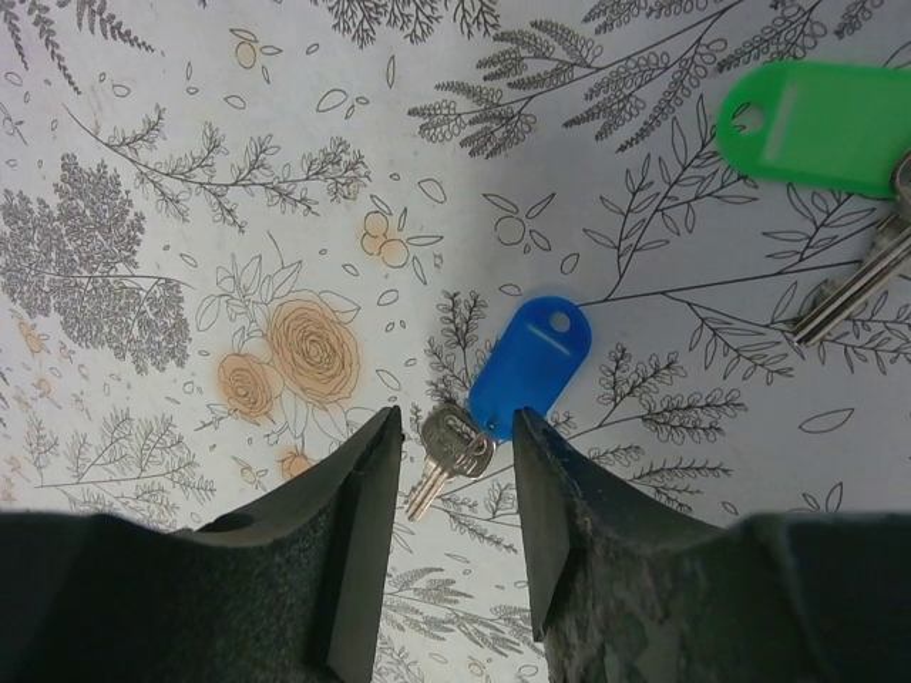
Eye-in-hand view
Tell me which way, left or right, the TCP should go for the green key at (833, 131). Right.
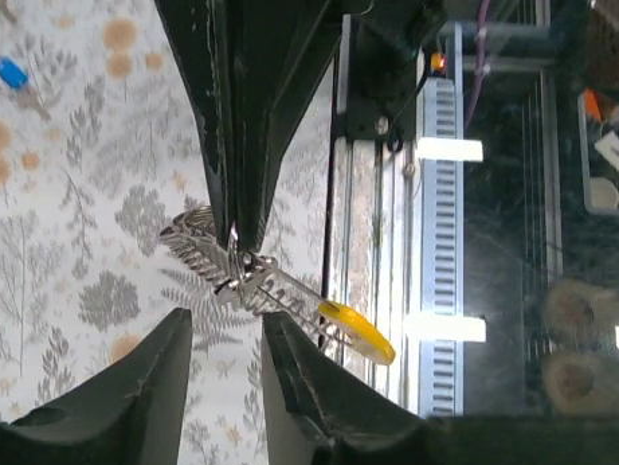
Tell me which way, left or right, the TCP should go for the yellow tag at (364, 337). Right.
